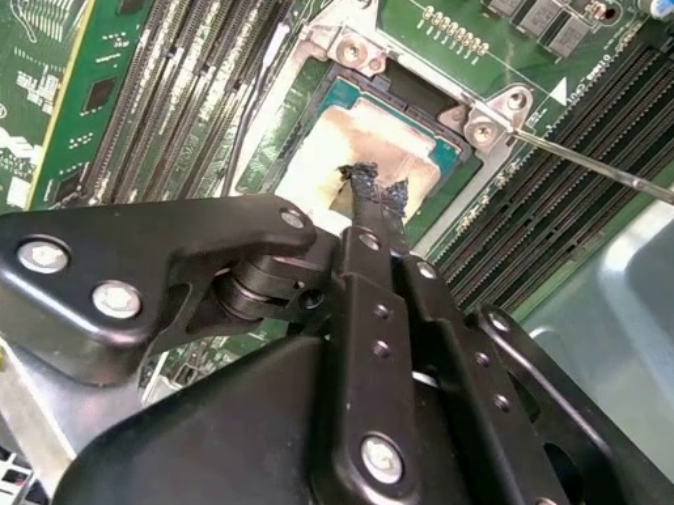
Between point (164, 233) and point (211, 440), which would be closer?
point (211, 440)

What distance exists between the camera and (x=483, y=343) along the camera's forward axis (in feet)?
0.34

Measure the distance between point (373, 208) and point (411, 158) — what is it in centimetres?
2.5

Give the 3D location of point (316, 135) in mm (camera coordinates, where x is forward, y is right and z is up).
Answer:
(157, -6, 35)

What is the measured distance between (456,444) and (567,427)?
0.109ft

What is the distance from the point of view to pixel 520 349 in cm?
11.3

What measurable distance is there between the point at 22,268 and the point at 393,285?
7.0 centimetres

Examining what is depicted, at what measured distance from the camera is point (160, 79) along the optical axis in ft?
0.50

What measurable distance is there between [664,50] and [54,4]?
167 millimetres

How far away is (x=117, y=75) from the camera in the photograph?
145mm

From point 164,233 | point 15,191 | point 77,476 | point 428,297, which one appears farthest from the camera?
point 15,191

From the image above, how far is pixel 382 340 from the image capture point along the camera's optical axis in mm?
85

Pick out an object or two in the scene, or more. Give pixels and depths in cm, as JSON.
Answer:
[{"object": "cpu", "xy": [333, 149], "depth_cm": 15.9}]

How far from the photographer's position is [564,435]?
0.10m

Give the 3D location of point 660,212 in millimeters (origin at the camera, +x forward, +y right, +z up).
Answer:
(176, 109, 13)

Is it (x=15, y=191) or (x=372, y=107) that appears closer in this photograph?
(x=372, y=107)

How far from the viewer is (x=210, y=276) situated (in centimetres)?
10.0

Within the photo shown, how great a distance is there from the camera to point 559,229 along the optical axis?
181 mm
